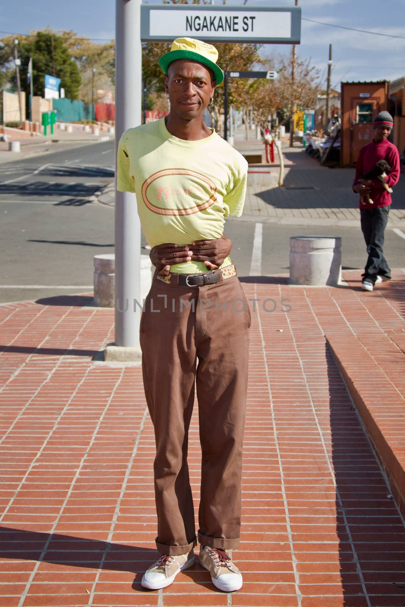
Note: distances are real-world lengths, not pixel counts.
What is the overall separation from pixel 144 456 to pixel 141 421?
0.55 metres

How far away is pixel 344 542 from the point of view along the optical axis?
3283 mm

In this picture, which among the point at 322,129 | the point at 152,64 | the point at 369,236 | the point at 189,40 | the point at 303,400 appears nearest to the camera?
the point at 189,40

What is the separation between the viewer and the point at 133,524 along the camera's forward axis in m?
3.44

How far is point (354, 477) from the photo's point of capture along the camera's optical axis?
394 cm

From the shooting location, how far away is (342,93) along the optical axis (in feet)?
85.3

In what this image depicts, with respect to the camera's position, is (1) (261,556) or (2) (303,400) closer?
(1) (261,556)

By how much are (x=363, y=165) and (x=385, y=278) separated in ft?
4.52

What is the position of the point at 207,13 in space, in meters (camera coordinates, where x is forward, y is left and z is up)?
(5.64, -0.04, 2.34)

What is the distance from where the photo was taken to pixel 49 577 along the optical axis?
3.01m

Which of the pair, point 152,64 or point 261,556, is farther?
point 152,64

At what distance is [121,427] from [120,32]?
123 inches

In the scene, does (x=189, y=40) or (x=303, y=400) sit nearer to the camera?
(x=189, y=40)

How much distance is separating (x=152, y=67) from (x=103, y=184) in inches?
191

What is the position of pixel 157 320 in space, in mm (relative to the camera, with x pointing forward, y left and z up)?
(2922, 187, -69)

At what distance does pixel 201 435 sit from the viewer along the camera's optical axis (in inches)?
119

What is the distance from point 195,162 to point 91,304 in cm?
529

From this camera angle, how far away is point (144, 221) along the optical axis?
293 centimetres

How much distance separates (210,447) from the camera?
9.80 feet

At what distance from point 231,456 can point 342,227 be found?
1318 centimetres

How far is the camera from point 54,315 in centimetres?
754

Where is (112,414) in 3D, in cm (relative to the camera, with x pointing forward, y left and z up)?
(484, 63, -77)

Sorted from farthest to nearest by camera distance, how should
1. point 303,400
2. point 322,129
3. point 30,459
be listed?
point 322,129 → point 303,400 → point 30,459
